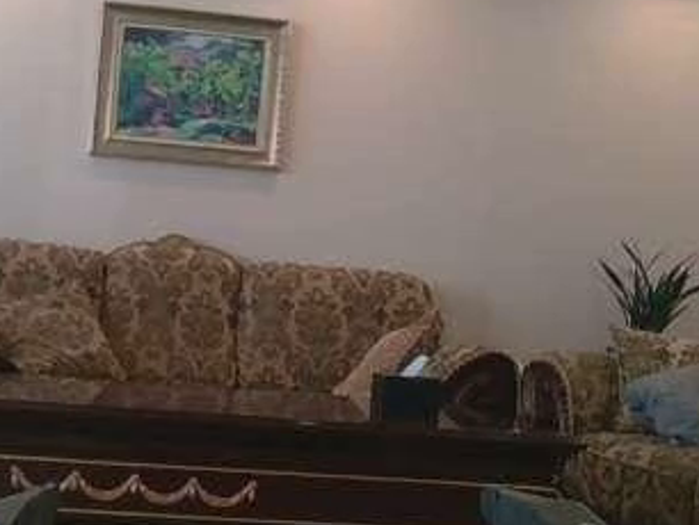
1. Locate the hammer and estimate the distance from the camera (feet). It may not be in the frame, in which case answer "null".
null
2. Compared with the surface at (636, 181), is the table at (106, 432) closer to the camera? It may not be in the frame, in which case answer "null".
yes
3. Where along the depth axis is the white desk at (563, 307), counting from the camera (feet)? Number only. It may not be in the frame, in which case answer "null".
null
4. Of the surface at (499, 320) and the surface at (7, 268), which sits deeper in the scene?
surface at (499, 320)
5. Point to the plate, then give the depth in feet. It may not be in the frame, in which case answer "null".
null
